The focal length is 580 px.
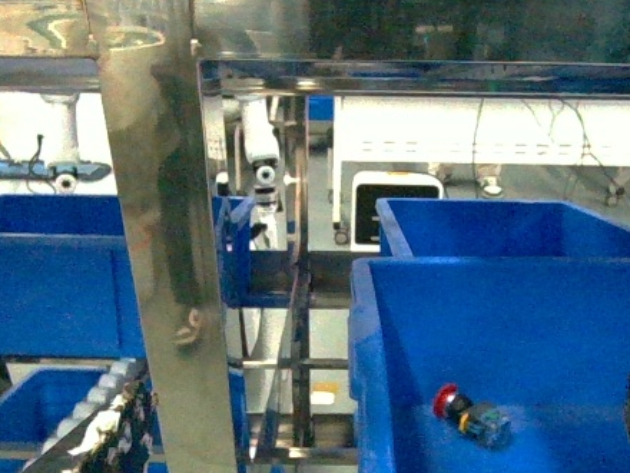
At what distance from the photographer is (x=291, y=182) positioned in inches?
39.46

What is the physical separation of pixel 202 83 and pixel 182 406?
149mm

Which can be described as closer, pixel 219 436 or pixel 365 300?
pixel 219 436

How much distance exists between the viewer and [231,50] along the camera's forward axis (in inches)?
8.08

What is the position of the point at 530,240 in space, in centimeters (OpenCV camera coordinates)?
(39.0, 0.6, 102.9)

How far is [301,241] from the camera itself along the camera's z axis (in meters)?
1.072

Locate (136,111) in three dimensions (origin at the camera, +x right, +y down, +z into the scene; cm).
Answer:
(-6.4, -4.5, 21.4)

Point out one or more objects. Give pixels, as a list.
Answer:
- shiny steel rack [166,270]

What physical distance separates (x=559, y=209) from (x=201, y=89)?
3.043 ft

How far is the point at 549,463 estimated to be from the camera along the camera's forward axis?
0.523 metres

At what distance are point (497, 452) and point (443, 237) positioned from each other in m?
0.539

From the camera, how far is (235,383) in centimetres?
28.5

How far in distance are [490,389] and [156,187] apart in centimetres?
49.4

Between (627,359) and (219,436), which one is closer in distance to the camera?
(219,436)

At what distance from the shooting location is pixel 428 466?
52.3cm

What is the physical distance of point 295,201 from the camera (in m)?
1.028

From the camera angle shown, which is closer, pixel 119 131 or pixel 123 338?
pixel 119 131

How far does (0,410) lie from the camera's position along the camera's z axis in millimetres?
1096
